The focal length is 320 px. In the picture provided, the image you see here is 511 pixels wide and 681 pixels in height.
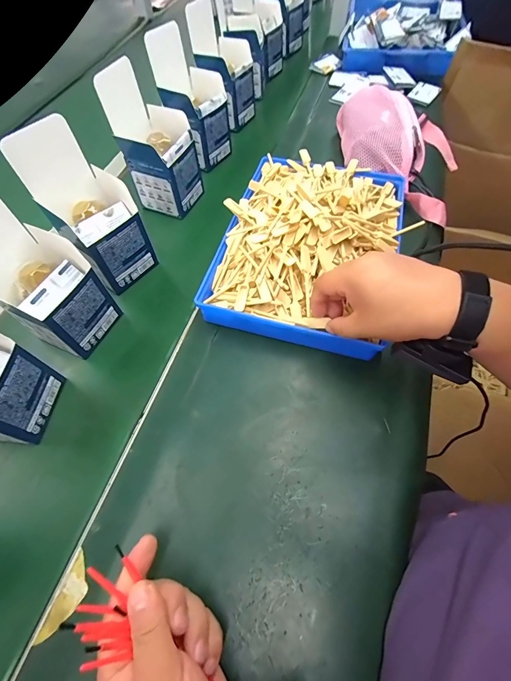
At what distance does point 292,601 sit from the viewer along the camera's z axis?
0.28 m

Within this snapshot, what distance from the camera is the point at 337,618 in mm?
269

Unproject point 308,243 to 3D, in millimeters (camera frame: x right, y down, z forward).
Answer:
(67, -122, 406)

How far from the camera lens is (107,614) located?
223mm

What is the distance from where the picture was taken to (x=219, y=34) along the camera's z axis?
64.5 cm

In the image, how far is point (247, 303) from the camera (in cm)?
39.7

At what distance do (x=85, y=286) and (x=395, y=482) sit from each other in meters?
0.40

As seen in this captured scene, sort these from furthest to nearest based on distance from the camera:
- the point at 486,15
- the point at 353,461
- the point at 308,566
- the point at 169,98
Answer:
the point at 486,15, the point at 169,98, the point at 353,461, the point at 308,566

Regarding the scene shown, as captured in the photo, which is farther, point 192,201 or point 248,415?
point 192,201

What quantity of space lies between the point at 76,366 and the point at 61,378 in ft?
0.09

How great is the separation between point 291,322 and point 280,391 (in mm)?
82

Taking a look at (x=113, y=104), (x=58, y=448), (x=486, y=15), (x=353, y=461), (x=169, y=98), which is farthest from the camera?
(x=486, y=15)

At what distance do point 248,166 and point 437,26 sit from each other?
0.59m

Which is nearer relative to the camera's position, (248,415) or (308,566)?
(308,566)

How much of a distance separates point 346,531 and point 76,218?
0.47 m

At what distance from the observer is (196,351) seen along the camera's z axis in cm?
40.7

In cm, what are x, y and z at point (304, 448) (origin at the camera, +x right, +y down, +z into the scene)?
(5.2, 11.5, 34.3)

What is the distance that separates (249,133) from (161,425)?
0.66 metres

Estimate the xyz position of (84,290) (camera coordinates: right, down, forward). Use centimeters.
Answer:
(-19.6, -5.7, 36.8)

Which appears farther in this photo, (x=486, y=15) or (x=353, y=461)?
(x=486, y=15)

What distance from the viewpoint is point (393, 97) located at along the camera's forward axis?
1.870ft

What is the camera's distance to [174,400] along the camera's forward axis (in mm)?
370

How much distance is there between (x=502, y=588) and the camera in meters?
0.19
